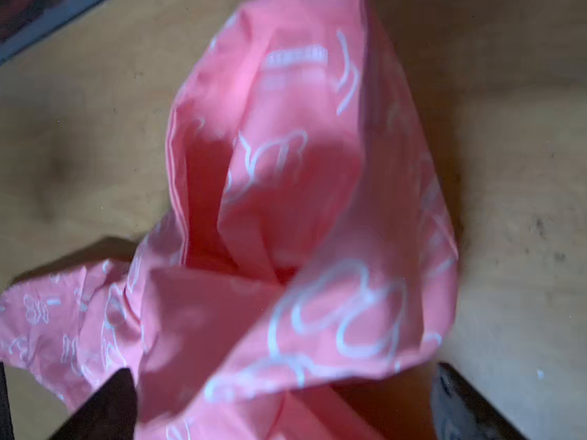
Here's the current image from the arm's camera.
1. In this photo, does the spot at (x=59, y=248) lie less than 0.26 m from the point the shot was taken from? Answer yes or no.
No
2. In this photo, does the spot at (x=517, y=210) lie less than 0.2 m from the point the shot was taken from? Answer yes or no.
Yes
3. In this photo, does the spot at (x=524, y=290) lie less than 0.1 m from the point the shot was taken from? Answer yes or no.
No
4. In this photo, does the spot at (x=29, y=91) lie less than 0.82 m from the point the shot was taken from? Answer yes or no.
Yes
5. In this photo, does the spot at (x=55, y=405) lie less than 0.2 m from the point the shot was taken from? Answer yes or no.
No
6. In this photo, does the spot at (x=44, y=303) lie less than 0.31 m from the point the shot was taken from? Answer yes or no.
No
